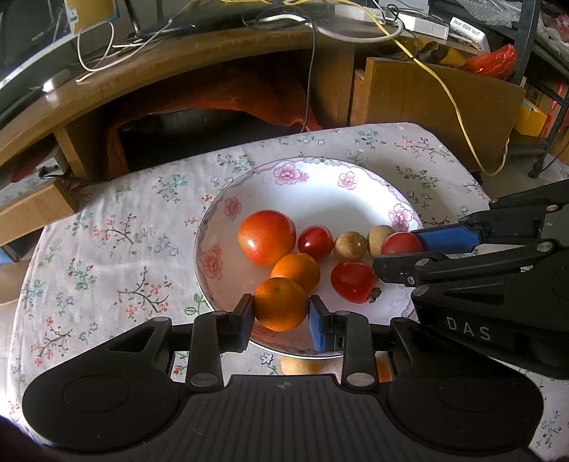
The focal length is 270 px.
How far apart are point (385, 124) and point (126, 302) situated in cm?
38.6

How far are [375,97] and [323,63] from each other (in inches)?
6.16

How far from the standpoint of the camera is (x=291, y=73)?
457 millimetres

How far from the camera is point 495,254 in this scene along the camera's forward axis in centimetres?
8.1

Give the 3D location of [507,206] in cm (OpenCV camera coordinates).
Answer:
(13.4, -2.0, 11.7)

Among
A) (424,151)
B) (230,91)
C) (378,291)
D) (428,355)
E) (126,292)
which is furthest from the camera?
(230,91)

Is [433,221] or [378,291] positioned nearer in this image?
[378,291]

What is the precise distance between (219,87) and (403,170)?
0.28 meters

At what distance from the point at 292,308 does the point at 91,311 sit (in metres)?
0.19

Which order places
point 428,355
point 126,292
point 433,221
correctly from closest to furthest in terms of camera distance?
point 428,355 → point 126,292 → point 433,221

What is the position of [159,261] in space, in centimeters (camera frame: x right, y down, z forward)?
(-11.6, 2.0, 22.8)

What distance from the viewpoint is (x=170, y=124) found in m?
0.36

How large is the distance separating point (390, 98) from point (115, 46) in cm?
44.4

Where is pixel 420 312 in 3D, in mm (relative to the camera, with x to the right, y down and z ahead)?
(54, 29, 93)

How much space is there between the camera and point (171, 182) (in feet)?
0.97

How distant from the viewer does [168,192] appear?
28.5 cm

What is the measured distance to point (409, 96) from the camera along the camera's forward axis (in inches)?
12.33

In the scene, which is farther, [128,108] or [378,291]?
[128,108]

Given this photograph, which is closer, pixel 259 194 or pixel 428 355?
pixel 428 355

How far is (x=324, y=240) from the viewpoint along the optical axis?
8.02 inches

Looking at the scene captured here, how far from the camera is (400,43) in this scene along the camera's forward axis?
0.896 ft

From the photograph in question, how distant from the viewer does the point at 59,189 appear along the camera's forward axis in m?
0.24

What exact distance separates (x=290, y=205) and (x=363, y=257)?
8.7cm
